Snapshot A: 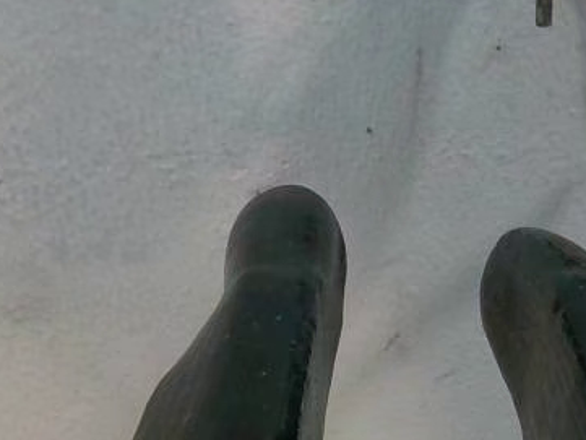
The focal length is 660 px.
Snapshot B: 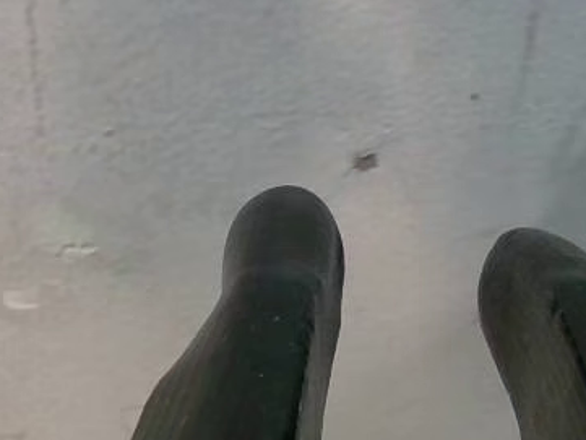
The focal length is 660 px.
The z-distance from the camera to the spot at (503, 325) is 9 cm.
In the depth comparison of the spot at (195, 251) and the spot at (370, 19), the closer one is the spot at (370, 19).
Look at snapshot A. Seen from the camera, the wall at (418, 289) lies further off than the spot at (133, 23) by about 5 cm.
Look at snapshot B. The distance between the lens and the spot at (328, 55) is 22 cm.
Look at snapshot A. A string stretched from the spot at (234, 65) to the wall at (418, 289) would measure 11 cm.
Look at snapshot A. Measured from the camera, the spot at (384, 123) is 23 cm away.
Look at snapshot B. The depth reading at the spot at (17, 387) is 28 cm.
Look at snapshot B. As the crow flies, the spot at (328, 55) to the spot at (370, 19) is 2 cm.
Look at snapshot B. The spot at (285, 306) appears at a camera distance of 7 cm.
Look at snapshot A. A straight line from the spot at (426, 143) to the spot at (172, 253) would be 10 cm long.
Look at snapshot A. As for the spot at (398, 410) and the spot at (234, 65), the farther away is the spot at (398, 410).
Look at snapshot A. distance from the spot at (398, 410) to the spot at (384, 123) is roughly 13 cm
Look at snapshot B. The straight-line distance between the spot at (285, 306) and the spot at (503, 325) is 4 cm.
